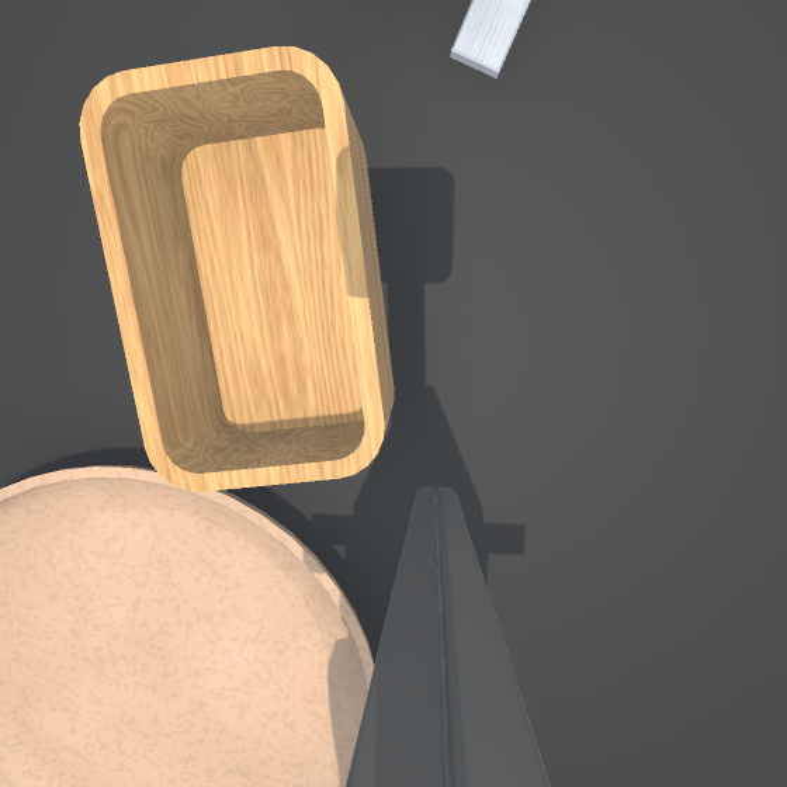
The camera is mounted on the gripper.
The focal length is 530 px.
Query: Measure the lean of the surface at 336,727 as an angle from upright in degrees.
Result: 63°
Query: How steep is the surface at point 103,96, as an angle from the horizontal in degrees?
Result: 0°
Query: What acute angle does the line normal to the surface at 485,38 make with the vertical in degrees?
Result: 0°
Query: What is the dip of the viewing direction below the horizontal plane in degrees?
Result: 79°
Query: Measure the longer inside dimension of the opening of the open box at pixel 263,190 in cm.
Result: 11.7 cm
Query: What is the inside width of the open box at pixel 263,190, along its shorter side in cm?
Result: 6.8 cm
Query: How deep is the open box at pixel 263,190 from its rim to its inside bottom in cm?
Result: 5.4 cm
